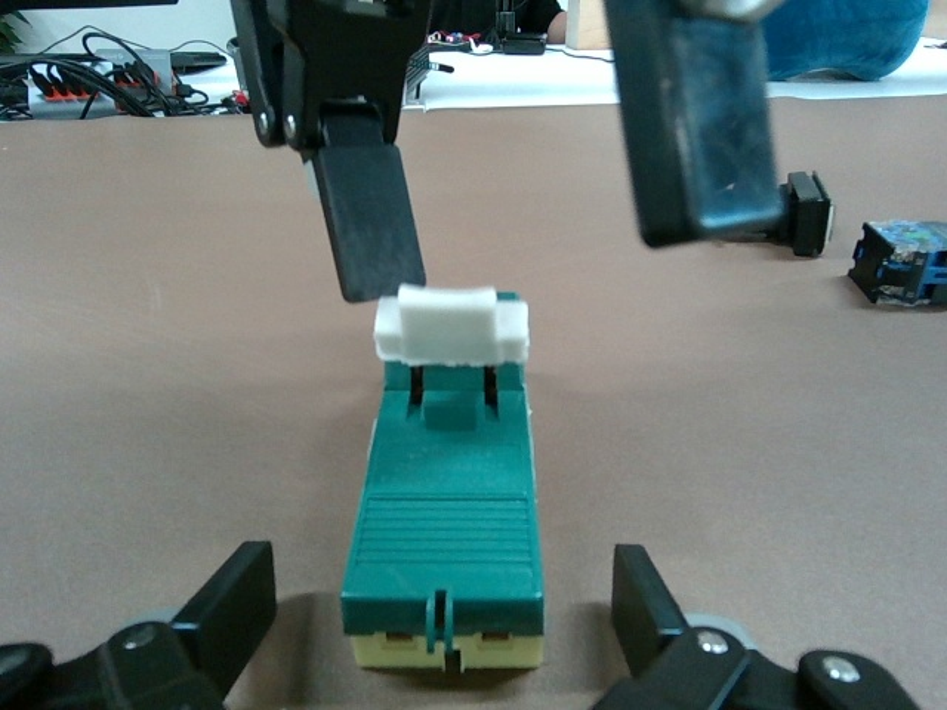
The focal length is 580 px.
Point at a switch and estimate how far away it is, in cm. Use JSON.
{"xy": [444, 518], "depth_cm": 13.4}
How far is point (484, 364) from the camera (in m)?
0.162
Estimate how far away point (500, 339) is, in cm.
15.8
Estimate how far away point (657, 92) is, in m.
0.113
